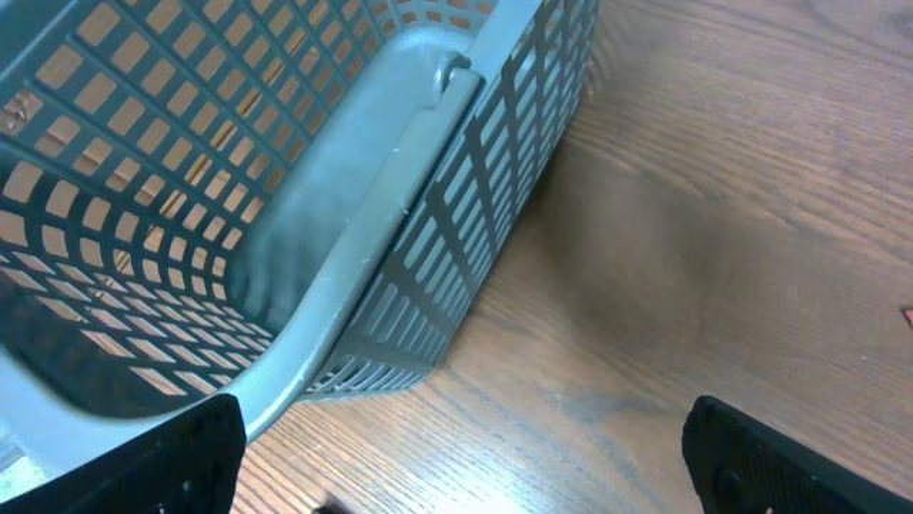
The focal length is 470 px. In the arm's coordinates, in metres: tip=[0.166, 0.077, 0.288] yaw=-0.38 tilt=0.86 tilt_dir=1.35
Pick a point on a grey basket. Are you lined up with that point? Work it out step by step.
Grey basket: at (274, 154)
Where the gripper would land if lowered vertically: (525, 442)
Gap right in the image ≈ -0.223 m
Gap up in the image ≈ 0.252 m
Image right, in the arm's axes = (cos(yaw), sin(yaw)) = (cos(-0.38), sin(-0.38)) = (0.929, -0.371)
Image up, in the arm's axes = (-sin(yaw), cos(yaw)) = (0.371, 0.929)
Move = gap right × image right + gap up × image up = -0.223 × (0.929, -0.371) + 0.252 × (0.371, 0.929) = (-0.114, 0.317) m
New position = tip + move = (0.166, 0.077) + (-0.114, 0.317) = (0.052, 0.394) m
Distance to move = √((-0.114)² + 0.317²) = 0.337 m
Lined up (within 0.02 m)? 0.337 ≥ 0.02, so no
